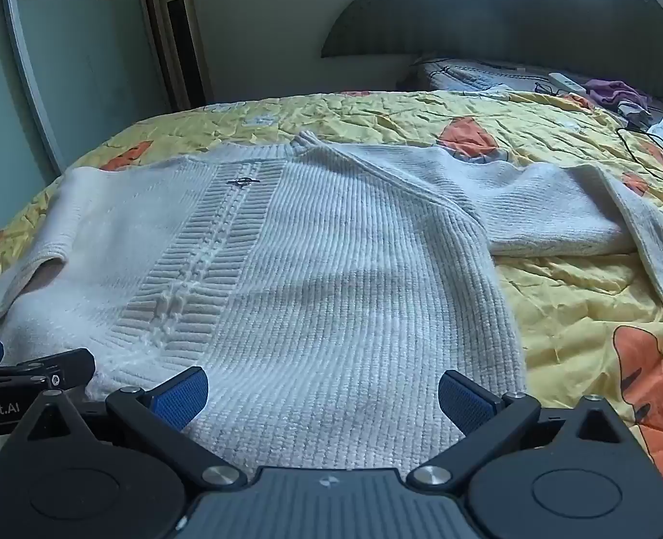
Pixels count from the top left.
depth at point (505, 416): 7.5 centimeters
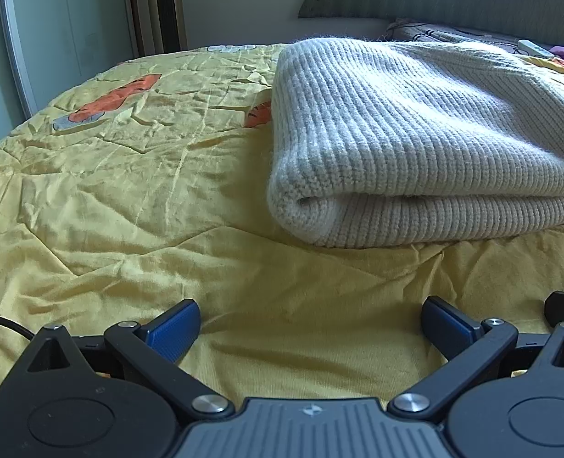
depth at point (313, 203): 16.2 centimeters
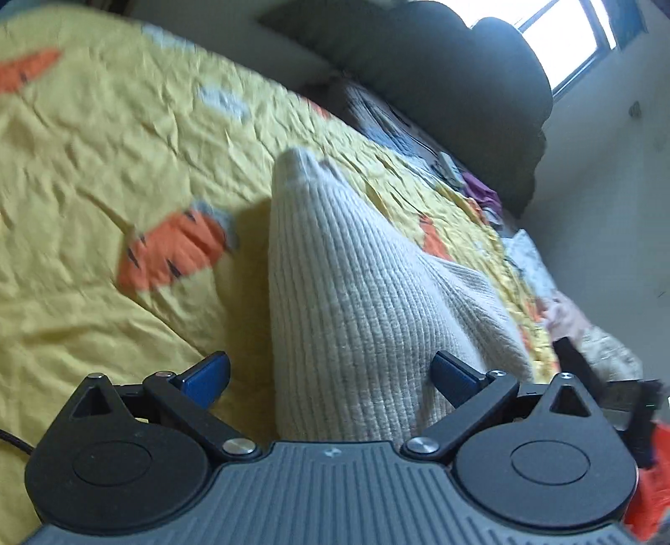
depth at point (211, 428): 6.7 centimeters
